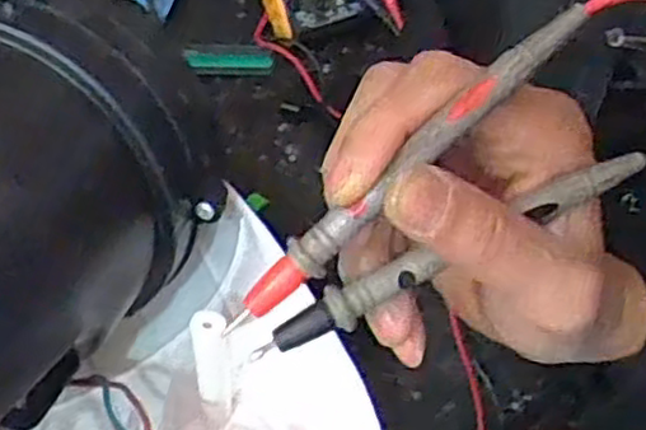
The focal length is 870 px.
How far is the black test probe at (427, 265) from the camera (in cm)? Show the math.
Edge pixels: (255, 351), (645, 155)
Physical size ~ 13.3 cm
Size in the image = sqrt((645 - 255)**2 + (351 - 155)**2) = 436 px
Distance from the camera = focal length * physical size / size in the image = 870 * 13.3 / 436 = 26.5 cm
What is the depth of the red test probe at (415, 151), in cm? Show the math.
Edge pixels: (229, 331), (573, 5)
Physical size ~ 13.6 cm
Size in the image = sqrt((573 - 229)**2 + (331 - 5)**2) = 474 px
Distance from the camera = focal length * physical size / size in the image = 870 * 13.6 / 474 = 25.0 cm
